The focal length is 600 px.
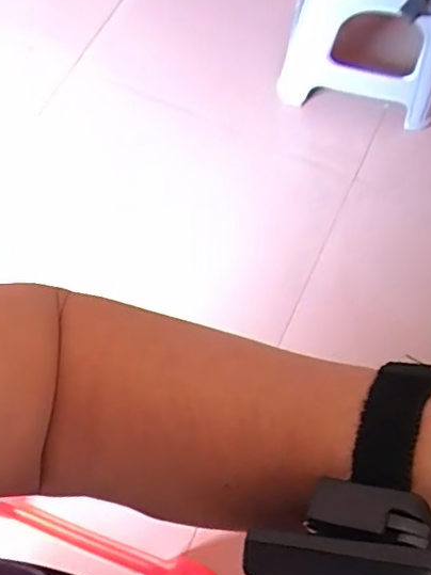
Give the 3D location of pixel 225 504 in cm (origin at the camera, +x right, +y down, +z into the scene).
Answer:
(0.4, 8.0, 22.0)

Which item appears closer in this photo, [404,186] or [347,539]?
[347,539]

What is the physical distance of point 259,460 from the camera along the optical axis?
0.207 m

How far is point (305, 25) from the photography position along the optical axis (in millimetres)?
1034

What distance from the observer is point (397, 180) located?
1161 mm

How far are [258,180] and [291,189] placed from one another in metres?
0.072

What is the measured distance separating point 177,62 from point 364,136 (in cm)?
46.0

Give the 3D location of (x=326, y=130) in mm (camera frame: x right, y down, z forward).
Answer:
(218, -305, 1183)

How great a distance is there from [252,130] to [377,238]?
32.8cm

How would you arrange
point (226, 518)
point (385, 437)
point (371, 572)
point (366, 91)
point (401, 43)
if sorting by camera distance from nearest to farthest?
point (371, 572)
point (385, 437)
point (226, 518)
point (366, 91)
point (401, 43)

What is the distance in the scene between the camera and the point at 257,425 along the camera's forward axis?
0.205m

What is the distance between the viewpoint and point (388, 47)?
125.2cm

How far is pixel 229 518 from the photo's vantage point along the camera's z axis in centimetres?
22.3

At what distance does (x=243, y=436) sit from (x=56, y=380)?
0.265ft

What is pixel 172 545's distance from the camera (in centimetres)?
88.8

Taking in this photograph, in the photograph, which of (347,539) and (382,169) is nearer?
(347,539)

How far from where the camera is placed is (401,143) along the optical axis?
1.159 metres

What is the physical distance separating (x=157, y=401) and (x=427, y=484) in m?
0.098

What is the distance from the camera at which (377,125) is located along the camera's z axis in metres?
1.157

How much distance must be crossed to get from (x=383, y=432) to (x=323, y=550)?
0.040 meters

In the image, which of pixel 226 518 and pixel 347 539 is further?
pixel 226 518

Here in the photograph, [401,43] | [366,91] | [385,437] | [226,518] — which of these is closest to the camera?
[385,437]

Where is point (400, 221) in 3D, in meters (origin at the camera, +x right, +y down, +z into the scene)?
(0.362, -0.129, 1.179)
